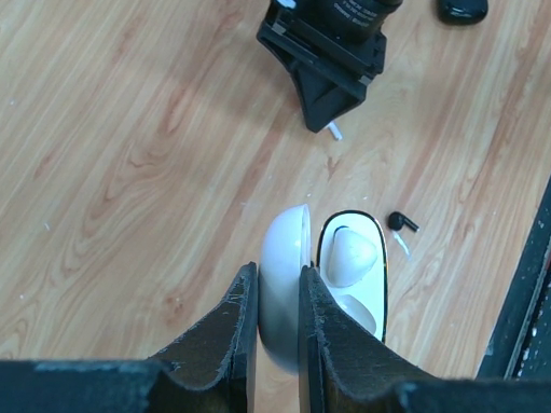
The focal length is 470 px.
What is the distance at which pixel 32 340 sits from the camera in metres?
0.398

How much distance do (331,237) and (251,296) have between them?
4.5cm

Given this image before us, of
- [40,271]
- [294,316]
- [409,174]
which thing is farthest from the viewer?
[409,174]

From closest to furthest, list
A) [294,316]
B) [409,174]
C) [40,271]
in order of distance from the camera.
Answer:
1. [294,316]
2. [40,271]
3. [409,174]

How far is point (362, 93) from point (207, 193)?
0.546ft

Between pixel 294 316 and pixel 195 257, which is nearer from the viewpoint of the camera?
pixel 294 316

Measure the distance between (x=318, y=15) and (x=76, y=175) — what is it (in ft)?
0.848

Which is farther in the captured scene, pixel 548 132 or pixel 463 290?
pixel 548 132

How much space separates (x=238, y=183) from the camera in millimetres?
442

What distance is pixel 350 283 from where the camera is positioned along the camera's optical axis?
0.146 m

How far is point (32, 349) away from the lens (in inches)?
15.61

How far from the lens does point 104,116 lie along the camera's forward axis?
0.448 meters

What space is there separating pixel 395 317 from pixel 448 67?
0.264 metres

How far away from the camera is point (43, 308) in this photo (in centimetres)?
40.5

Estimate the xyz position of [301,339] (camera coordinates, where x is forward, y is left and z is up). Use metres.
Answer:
(0.110, -0.006, -0.032)

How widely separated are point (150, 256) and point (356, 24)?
25.9cm

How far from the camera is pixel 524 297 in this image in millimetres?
437

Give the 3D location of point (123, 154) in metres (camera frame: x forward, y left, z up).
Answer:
(0.441, 0.142, 0.048)

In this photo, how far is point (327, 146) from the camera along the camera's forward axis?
1.498 feet

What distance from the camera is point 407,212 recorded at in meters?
0.446

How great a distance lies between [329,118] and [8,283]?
0.320m

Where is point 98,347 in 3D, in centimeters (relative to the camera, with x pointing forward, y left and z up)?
(40.0, 15.3, -12.2)

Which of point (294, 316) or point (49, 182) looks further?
point (49, 182)
